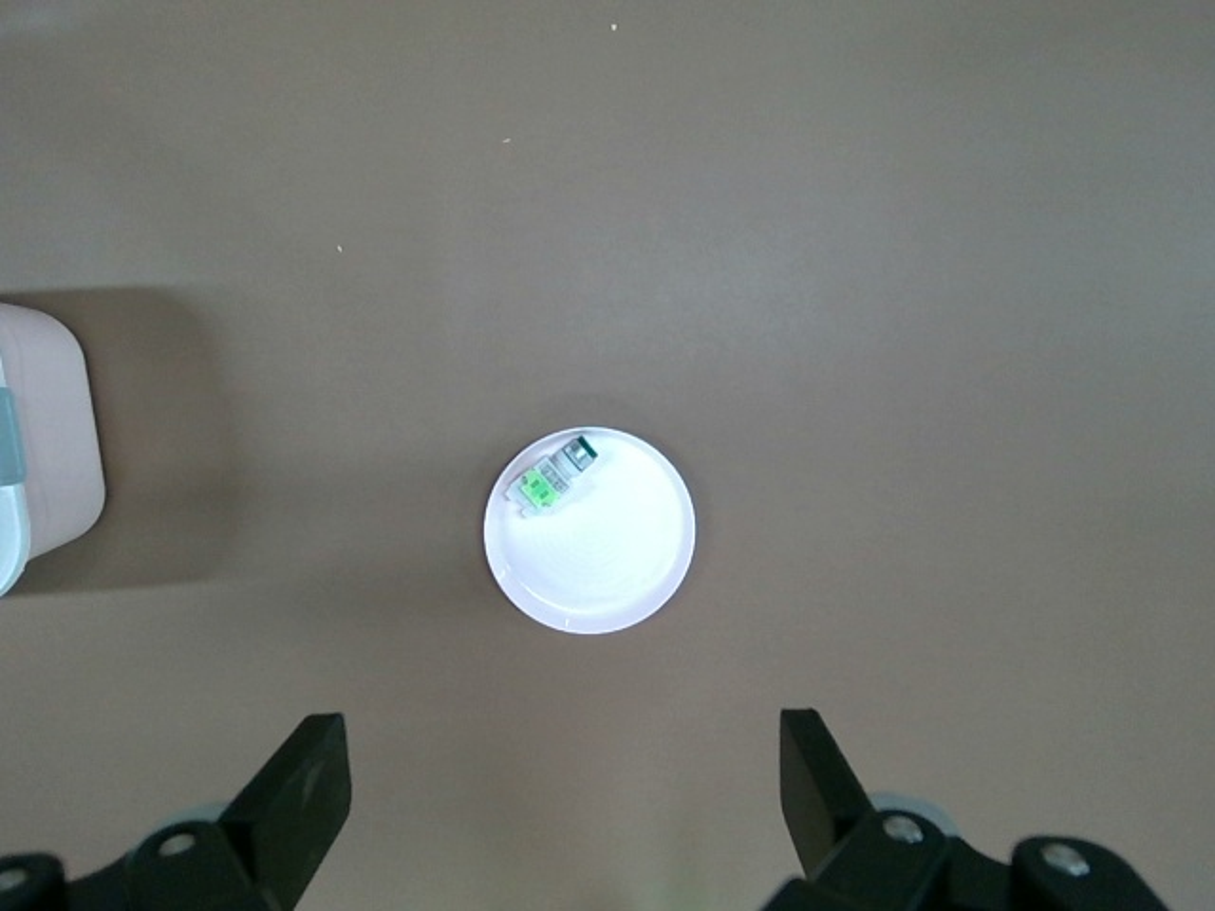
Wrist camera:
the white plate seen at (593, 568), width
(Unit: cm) 18.4 cm.
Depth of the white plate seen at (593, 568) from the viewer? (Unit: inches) 26.0 in.
